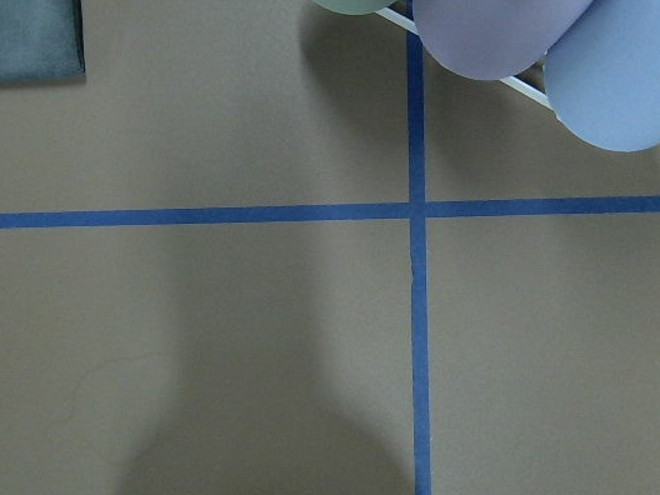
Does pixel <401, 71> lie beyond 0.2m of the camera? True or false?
True
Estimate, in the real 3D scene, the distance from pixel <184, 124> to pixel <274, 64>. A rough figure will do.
Approximately 0.07m
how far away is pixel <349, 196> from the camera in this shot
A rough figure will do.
Approximately 0.37m
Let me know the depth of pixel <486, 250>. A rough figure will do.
Approximately 0.36m
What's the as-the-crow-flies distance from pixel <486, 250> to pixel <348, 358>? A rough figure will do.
Approximately 0.11m
